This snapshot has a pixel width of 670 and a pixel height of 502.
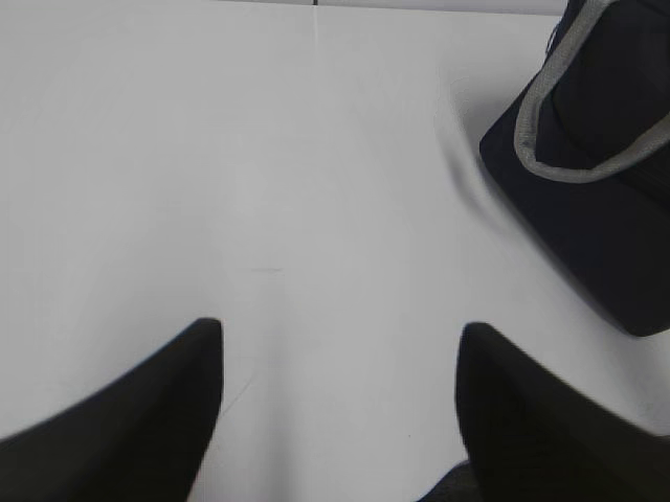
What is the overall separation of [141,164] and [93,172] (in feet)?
0.13

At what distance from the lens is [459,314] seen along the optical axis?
0.40m

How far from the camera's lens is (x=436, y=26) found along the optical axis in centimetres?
62.7

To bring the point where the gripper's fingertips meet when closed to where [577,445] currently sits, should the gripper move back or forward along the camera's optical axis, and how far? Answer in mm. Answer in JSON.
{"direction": "back", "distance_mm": 45}

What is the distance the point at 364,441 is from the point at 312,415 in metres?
0.04

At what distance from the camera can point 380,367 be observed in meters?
0.37

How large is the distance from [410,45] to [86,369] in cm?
47.4

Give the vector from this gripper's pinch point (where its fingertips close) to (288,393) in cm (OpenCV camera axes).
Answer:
(-3.5, 7.4, 23.3)

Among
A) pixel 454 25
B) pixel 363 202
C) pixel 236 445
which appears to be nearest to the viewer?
pixel 236 445

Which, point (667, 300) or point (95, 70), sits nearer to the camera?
point (667, 300)

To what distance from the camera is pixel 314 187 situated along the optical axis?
46.4 centimetres

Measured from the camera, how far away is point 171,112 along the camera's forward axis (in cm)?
51.2

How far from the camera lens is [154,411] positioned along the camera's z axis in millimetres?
88

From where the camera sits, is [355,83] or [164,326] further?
[355,83]

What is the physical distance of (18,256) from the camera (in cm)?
40.4

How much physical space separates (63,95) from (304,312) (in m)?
0.34

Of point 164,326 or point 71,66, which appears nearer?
point 164,326

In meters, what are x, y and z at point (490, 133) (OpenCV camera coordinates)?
(0.149, -0.096, 0.496)

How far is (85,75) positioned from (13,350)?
0.30 m

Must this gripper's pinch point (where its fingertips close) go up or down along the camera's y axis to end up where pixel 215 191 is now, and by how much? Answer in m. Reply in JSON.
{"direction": "up", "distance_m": 0.072}

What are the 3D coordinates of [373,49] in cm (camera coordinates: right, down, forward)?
(4.4, -21.1, 59.4)

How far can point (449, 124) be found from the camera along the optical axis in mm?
523

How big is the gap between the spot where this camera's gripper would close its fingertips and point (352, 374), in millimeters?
253

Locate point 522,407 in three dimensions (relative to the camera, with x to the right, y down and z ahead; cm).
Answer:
(3.4, 3.2, 9.5)

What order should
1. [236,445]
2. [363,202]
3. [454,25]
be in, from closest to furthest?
[236,445] < [363,202] < [454,25]

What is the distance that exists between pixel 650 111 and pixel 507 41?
1.019 ft

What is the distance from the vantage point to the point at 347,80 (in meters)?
0.56
